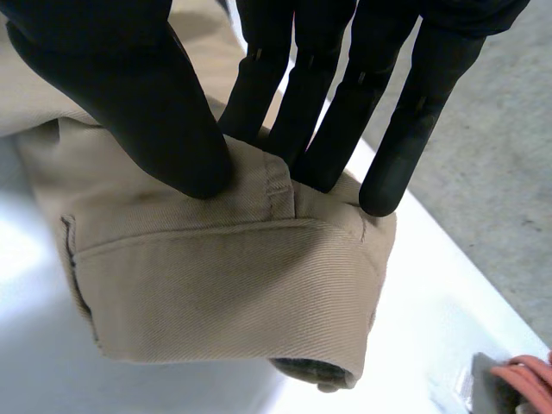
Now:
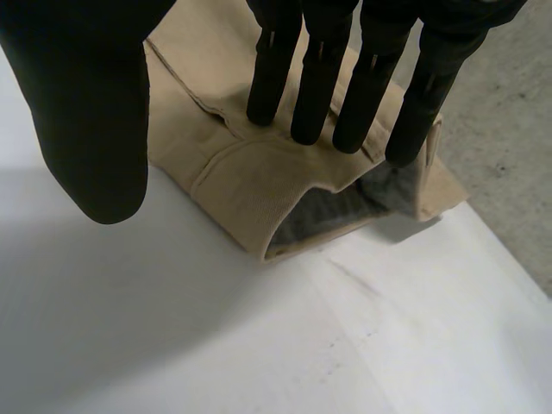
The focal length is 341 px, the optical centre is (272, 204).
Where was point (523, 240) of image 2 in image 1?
[447, 209]
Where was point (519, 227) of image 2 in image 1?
[443, 197]
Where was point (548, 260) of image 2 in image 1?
[468, 226]
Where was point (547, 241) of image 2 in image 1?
[467, 209]
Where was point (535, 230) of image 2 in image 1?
[457, 199]
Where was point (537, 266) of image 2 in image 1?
[460, 233]
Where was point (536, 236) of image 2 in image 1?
[458, 205]
